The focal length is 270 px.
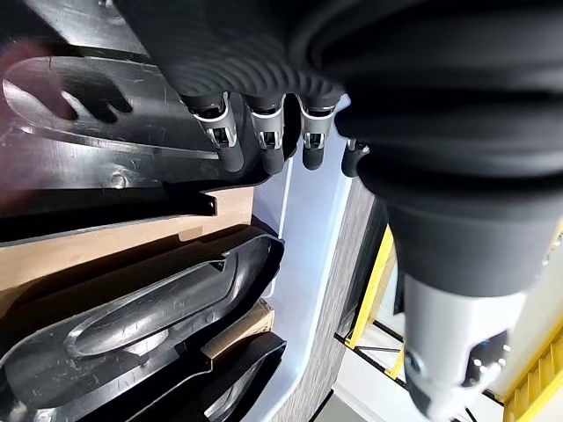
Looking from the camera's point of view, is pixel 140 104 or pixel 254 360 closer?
pixel 140 104

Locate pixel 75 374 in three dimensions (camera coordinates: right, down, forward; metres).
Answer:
(-0.202, 0.141, 0.262)

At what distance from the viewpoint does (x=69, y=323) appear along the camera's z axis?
0.24m

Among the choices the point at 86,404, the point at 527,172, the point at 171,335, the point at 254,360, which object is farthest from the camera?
the point at 254,360

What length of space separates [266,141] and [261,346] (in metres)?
0.35

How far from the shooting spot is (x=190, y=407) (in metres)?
0.32

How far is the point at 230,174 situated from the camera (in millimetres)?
360

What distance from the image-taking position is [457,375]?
7.1cm

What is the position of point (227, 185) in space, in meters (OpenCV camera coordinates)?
(-0.079, -0.055, 0.359)

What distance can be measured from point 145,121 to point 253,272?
272 millimetres

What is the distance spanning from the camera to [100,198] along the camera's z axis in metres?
0.24

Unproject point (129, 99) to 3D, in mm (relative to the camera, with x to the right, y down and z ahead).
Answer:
(-136, -109, 238)

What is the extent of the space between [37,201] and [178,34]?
8.34 inches

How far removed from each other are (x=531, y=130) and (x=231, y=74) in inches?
2.86

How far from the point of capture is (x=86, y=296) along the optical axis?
228mm

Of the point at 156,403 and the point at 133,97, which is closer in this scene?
the point at 133,97

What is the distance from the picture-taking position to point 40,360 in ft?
0.76

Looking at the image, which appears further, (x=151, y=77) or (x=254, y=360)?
(x=254, y=360)

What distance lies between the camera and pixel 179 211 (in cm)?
26.6

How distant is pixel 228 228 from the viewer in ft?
1.27

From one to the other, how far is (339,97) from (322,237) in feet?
1.16

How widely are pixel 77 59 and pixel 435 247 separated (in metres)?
0.26

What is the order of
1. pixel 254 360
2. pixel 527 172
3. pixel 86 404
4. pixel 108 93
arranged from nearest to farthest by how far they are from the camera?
1. pixel 527 172
2. pixel 108 93
3. pixel 86 404
4. pixel 254 360
